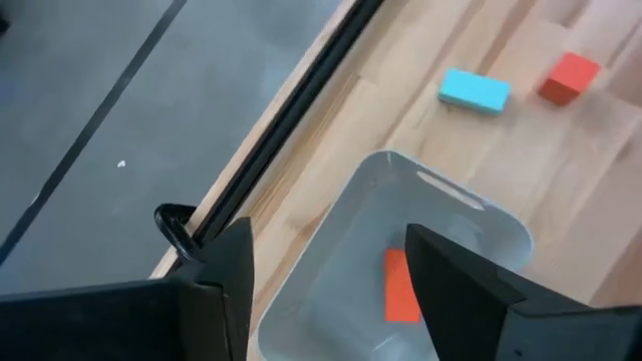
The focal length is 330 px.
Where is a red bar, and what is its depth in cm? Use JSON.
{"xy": [401, 286], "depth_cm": 28.2}
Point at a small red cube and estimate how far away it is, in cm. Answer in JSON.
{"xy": [569, 77], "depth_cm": 28.1}
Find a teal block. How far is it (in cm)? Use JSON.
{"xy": [475, 90], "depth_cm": 31.3}
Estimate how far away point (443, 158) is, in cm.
32.3
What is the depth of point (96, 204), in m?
1.548
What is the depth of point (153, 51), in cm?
159.2
